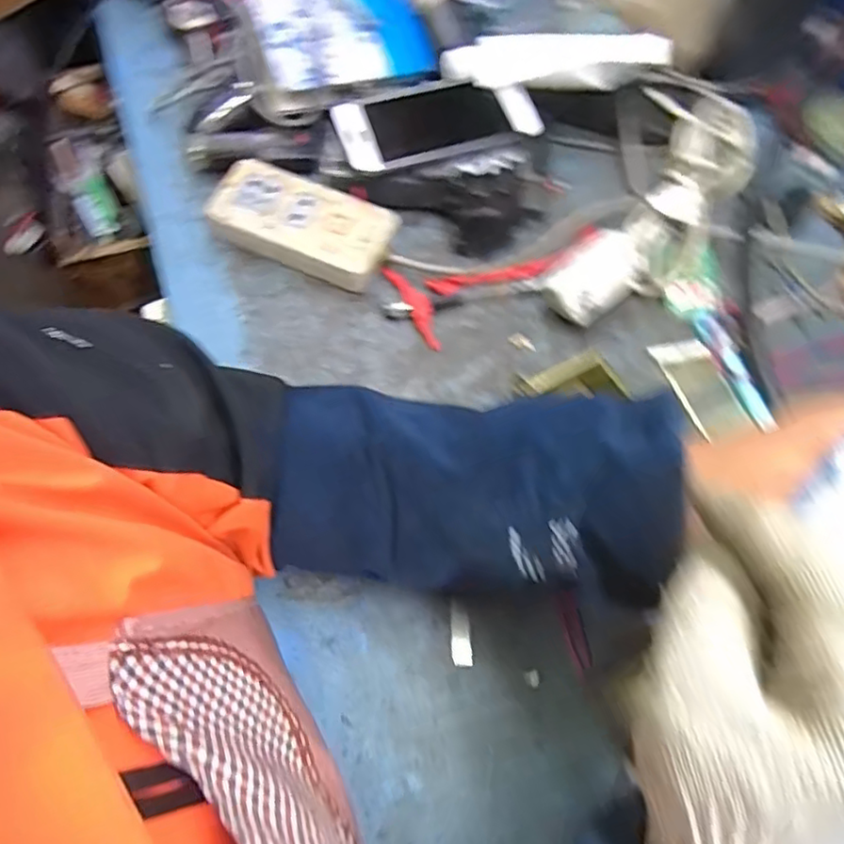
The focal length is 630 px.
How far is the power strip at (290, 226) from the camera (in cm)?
53.3
